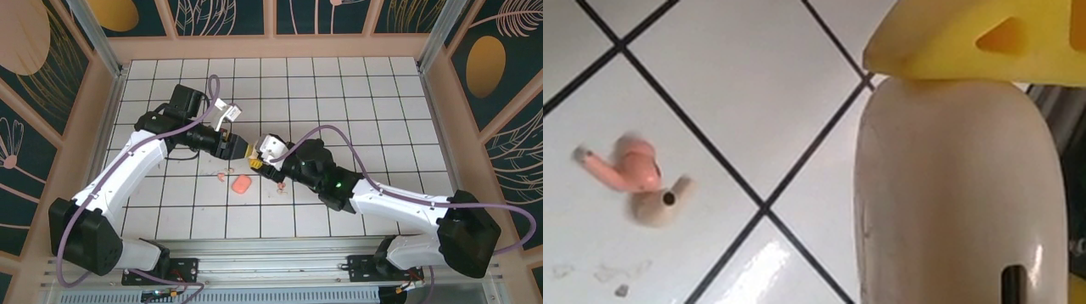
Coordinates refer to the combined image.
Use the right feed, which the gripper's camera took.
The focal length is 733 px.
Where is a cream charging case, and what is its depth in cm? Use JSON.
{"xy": [951, 264], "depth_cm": 8.6}
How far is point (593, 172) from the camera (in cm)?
29.5
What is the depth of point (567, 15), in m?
0.30
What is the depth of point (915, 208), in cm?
8.9
